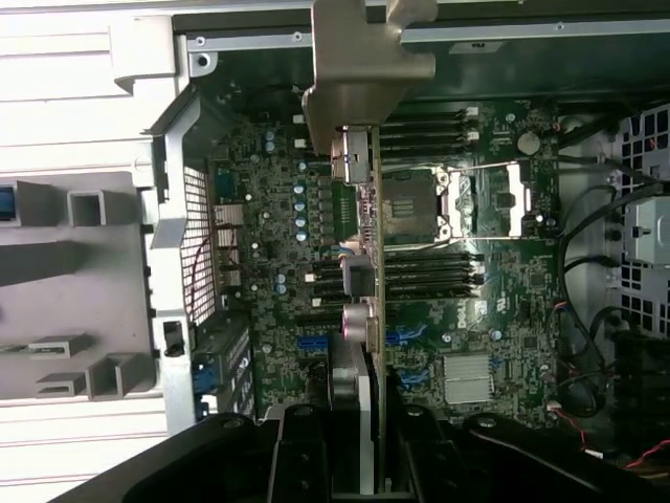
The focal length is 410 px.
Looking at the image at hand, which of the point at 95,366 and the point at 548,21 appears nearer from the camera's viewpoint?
the point at 548,21

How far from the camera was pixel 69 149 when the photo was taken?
0.376m

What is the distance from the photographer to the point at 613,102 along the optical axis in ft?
1.184

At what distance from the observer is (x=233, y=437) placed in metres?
0.093

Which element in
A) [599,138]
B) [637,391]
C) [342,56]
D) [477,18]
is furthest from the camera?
[599,138]

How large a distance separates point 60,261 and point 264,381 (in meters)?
0.210

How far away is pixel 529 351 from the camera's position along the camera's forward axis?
14.96 inches

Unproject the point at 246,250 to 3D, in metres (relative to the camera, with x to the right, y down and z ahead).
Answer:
(-0.077, -0.005, 0.365)

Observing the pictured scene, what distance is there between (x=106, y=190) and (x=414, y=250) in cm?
26.8

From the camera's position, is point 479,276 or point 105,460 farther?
point 105,460

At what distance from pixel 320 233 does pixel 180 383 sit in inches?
7.18

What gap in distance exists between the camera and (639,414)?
316 mm

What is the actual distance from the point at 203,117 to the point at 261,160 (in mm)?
114

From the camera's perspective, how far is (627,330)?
0.341 meters

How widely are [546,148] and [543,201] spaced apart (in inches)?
1.87

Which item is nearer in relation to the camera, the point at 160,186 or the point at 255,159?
the point at 160,186

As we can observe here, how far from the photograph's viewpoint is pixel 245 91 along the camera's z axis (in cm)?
30.1

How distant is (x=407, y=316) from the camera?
1.230 feet

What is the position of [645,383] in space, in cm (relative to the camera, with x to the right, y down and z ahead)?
(23.7, 9.7, 31.1)

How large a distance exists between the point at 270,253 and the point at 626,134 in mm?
335

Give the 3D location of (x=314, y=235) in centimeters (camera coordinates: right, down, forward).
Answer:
(-1.7, -1.9, 36.7)

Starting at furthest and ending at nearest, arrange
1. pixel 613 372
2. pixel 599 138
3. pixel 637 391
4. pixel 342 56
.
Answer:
pixel 599 138 > pixel 613 372 > pixel 637 391 > pixel 342 56

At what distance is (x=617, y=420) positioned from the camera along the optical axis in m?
0.342
